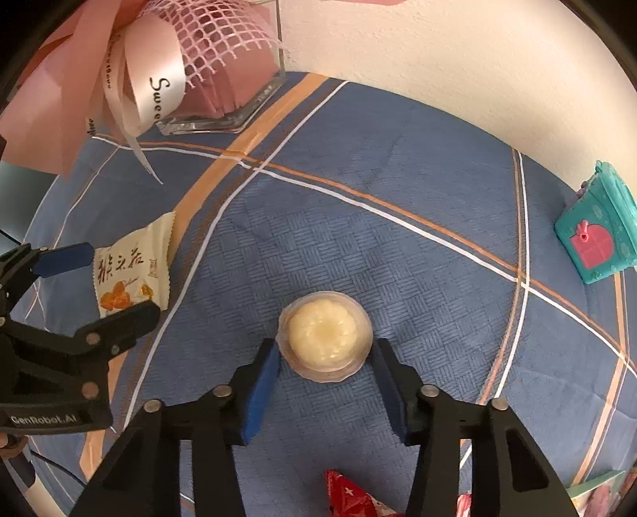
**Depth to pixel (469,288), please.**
12.5 cm

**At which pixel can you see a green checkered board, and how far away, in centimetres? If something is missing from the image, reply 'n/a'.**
n/a

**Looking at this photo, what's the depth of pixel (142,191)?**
15.8 cm

